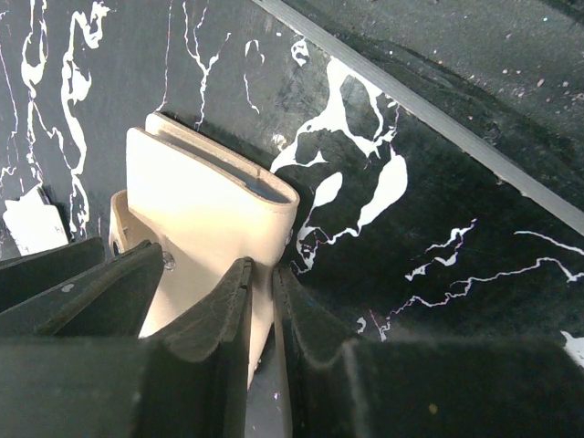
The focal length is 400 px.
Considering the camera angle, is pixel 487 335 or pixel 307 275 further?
pixel 307 275

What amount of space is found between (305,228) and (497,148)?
0.063 metres

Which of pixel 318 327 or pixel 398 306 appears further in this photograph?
pixel 398 306

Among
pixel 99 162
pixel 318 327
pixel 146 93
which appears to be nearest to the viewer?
pixel 318 327

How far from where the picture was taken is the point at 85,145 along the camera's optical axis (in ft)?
0.660

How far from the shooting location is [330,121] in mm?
119

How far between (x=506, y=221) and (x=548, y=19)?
4.9 centimetres

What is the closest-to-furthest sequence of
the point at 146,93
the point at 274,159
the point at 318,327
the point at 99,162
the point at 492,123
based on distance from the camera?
the point at 318,327
the point at 492,123
the point at 274,159
the point at 146,93
the point at 99,162

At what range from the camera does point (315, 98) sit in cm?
11.9

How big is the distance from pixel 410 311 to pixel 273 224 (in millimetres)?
52

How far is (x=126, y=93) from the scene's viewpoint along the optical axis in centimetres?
16.8

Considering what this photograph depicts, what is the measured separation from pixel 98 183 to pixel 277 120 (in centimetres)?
12.7

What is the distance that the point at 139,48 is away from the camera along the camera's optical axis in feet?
0.505

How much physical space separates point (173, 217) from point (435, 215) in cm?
9.8

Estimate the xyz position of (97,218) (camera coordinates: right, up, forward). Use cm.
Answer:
(-11.3, 0.0, 22.1)

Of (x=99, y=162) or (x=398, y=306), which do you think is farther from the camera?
(x=99, y=162)

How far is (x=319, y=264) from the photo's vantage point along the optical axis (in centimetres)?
14.0

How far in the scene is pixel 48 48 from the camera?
189 mm

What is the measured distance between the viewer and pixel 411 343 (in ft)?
0.112

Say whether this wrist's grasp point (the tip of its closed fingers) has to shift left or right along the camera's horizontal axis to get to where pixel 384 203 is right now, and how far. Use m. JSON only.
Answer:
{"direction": "right", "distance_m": 0.039}

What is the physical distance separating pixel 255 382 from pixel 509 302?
124 millimetres

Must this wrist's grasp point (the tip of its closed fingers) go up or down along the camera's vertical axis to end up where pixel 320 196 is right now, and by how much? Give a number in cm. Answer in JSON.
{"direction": "up", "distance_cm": 2.6}

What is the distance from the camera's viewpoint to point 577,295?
9.9 cm

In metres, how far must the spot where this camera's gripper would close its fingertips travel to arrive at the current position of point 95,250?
0.078

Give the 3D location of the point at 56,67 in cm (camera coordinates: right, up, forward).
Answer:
(-12.0, 7.7, 19.2)

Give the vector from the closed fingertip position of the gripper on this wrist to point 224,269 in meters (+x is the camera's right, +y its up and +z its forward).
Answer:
(-0.015, -0.001, 0.004)

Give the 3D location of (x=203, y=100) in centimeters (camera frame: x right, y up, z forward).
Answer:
(-3.3, 4.4, 14.4)
